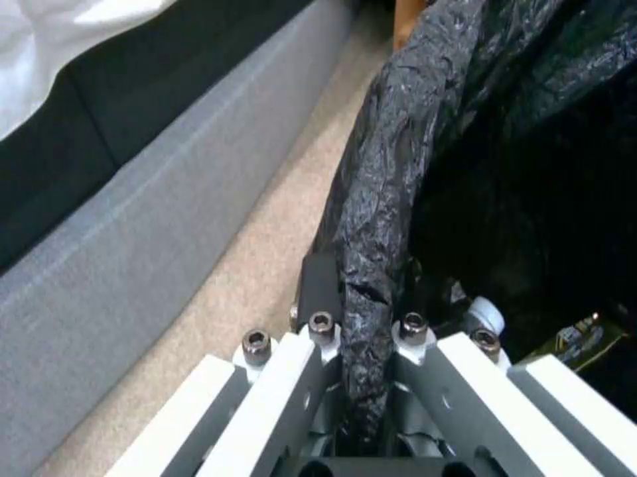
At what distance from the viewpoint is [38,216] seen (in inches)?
12.76

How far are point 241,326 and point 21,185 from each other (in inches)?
11.04

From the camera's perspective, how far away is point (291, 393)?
0.073 metres

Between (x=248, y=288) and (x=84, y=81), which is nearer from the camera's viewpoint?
(x=84, y=81)

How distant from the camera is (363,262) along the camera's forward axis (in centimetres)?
10.4

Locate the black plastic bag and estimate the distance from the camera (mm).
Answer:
(378, 199), 107 mm

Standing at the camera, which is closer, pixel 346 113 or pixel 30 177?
pixel 30 177

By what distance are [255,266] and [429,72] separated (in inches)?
17.95

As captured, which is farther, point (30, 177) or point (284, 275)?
point (284, 275)

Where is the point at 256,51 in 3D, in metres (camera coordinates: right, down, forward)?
(-0.108, -0.240, 0.544)

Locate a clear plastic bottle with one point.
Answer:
[488, 315]

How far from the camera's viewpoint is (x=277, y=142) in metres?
0.638

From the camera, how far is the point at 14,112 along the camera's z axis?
25.9 centimetres

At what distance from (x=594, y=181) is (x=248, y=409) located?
204mm

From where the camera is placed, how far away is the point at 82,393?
0.408 meters

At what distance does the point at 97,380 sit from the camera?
419 mm

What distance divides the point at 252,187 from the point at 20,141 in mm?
333

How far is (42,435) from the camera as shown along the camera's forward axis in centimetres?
38.2

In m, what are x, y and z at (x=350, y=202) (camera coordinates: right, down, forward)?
(0.010, -0.010, 0.109)
